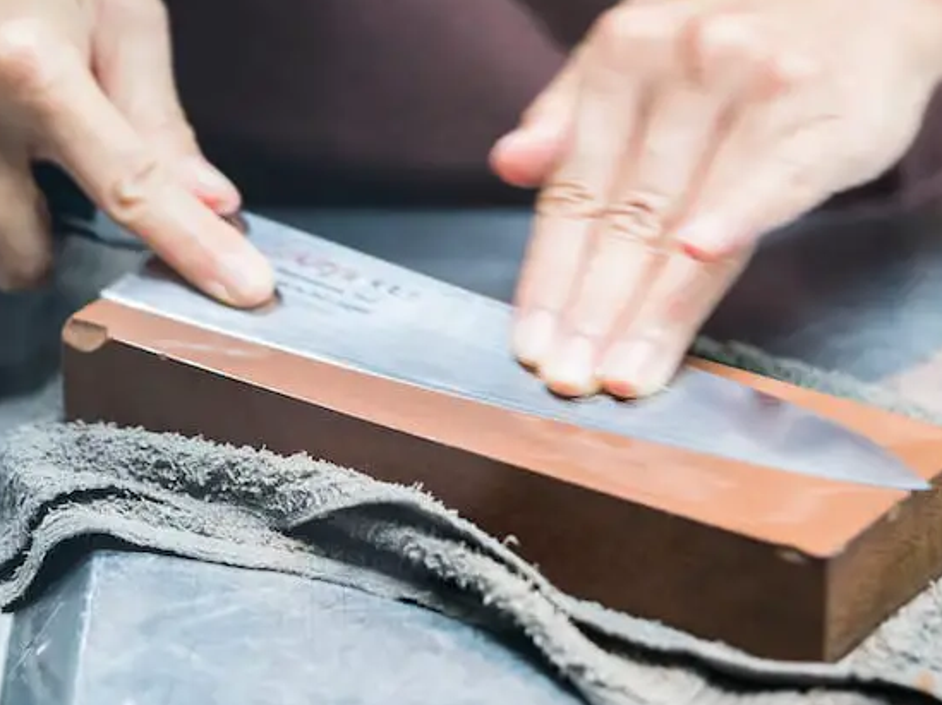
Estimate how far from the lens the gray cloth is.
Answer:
About 61.1 cm.
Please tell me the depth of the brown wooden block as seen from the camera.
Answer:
About 61.9 cm.
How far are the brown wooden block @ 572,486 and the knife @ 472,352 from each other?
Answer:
About 6.3 cm.
